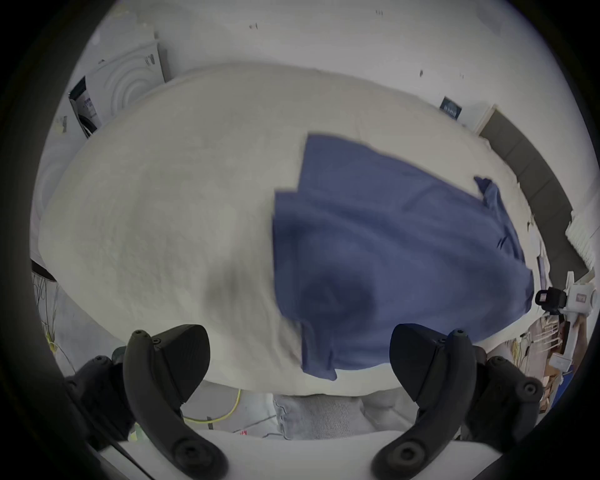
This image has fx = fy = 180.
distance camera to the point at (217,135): 256 millimeters
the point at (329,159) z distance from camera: 254 millimeters
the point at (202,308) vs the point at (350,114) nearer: The point at (202,308)
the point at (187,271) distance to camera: 160 millimeters
